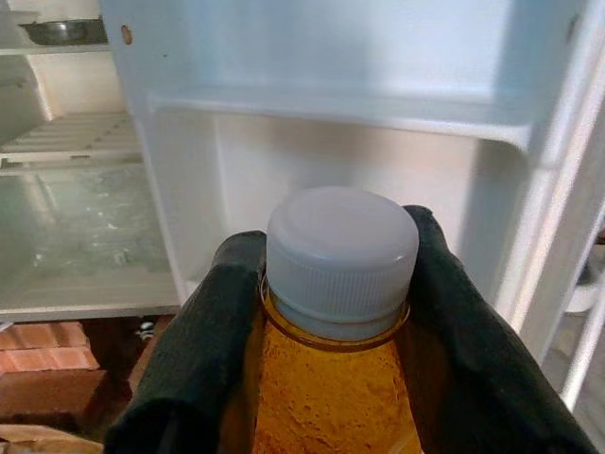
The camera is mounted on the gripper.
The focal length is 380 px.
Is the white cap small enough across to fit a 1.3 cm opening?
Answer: No.
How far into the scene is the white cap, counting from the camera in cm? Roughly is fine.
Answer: 6
